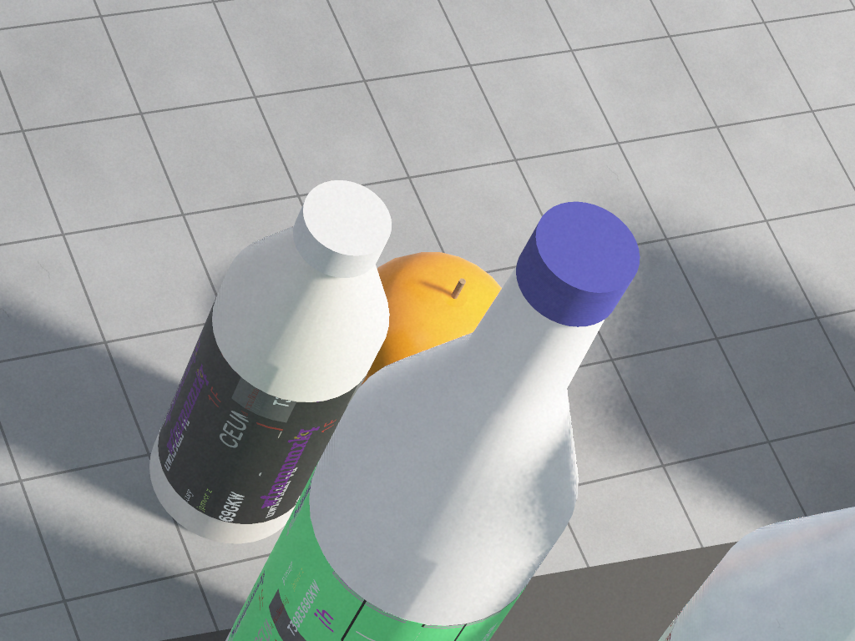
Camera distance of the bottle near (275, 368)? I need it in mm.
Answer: 938 mm.
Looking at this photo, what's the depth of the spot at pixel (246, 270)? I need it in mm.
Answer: 941 mm.
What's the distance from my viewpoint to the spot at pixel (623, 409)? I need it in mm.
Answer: 1118 mm.
